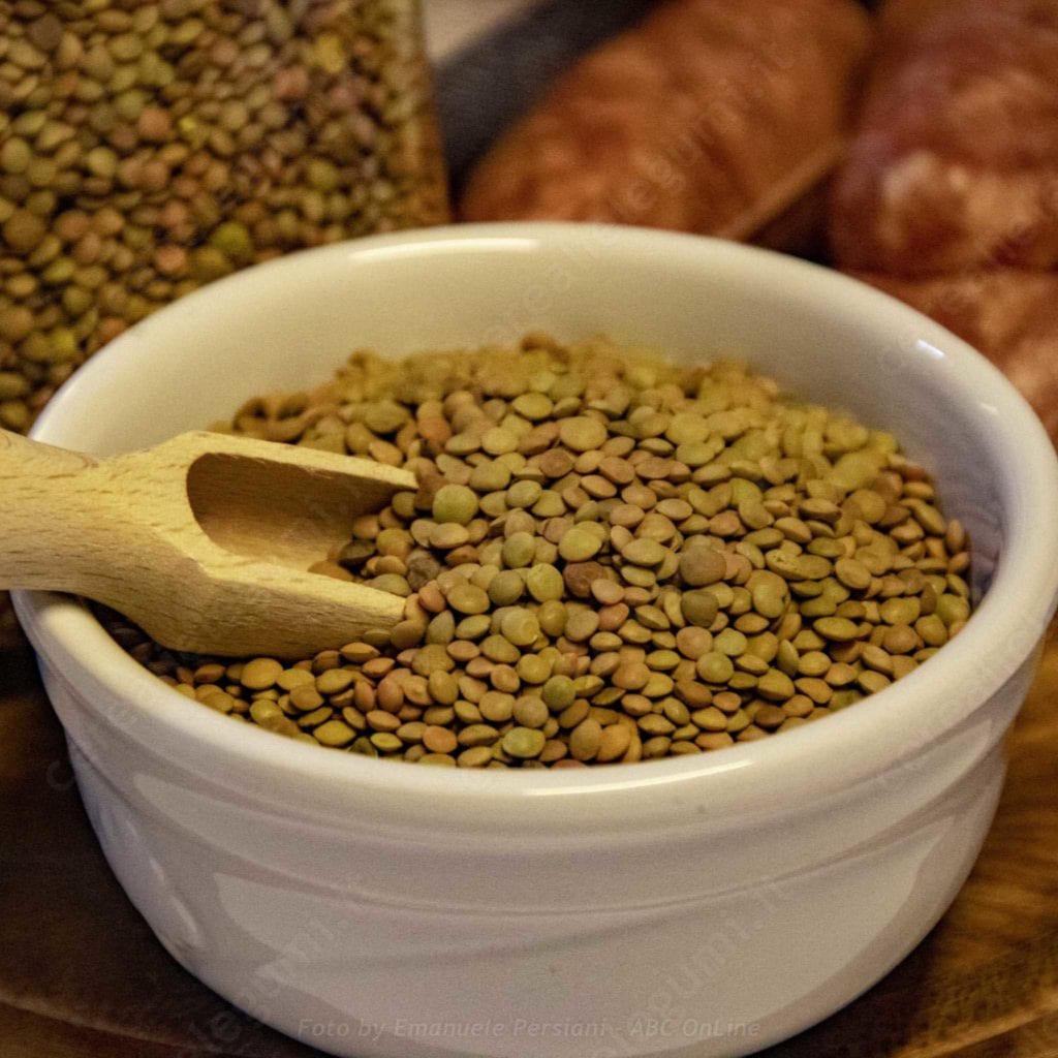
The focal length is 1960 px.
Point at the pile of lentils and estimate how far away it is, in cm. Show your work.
Location: (599, 563)
Endpoints: (111, 620), (961, 543)
Apparent size = sqrt((961 - 111)^2 + (620 - 543)^2) = 853 px
Real size ≈ 10.0 cm
Distance from the camera = focal length * real size / apparent size = 1960 * 10.0 / 853 = 23.0 cm
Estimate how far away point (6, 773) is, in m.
0.247
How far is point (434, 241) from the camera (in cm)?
26.8
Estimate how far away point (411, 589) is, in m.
0.232
